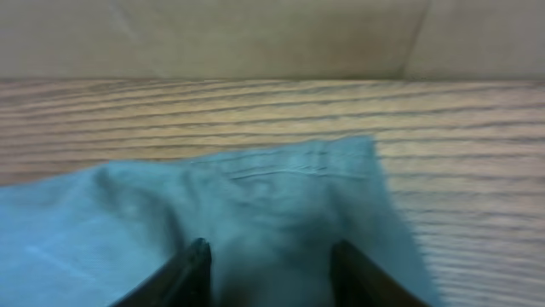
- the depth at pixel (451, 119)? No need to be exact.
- 13 cm
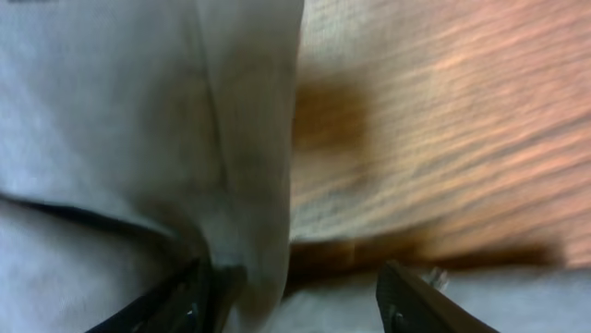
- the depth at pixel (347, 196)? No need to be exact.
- 12 cm
